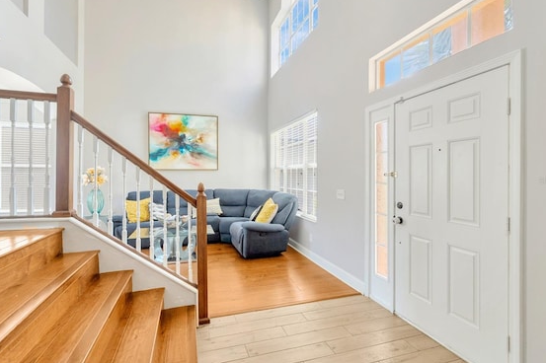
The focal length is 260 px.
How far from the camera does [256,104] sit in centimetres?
586

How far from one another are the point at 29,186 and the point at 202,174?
3781 mm

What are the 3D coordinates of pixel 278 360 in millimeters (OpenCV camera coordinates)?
(35, 1246, 1810)

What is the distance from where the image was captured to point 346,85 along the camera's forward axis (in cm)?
310

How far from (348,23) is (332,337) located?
3.23m

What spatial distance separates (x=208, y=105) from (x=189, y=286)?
4304 millimetres

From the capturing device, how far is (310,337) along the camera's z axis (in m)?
2.07

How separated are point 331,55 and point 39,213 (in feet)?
11.4

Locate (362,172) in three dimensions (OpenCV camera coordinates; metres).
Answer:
(0.95, -0.10, 2.83)

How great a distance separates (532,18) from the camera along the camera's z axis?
1508mm

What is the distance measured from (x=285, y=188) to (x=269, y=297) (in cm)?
276

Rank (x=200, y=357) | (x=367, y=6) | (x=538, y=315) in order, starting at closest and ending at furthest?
(x=538, y=315)
(x=200, y=357)
(x=367, y=6)

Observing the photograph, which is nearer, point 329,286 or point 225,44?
point 329,286

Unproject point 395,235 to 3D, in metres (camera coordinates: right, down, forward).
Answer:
(1.12, 0.50, 2.46)

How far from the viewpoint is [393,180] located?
2.46 m

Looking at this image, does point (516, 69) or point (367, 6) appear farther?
point (367, 6)

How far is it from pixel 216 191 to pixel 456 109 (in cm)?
437

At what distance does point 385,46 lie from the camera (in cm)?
250

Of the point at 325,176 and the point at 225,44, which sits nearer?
the point at 325,176

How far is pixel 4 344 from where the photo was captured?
88 centimetres

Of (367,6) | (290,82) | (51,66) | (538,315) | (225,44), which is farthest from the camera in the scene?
(225,44)

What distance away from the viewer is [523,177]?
1561 mm

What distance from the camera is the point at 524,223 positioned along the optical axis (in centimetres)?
156
